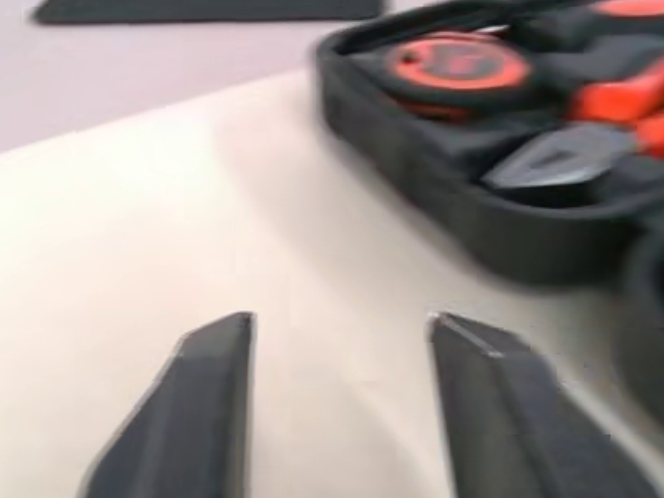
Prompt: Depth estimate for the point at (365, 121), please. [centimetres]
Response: 23.0 cm.

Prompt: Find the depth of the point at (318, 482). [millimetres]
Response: Depth: 145 mm.

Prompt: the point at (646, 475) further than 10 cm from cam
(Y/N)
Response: N

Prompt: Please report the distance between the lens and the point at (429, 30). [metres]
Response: I'd say 0.289 m.

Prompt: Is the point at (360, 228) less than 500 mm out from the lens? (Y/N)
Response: Y

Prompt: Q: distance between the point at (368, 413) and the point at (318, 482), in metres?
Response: Straight line: 0.022 m.

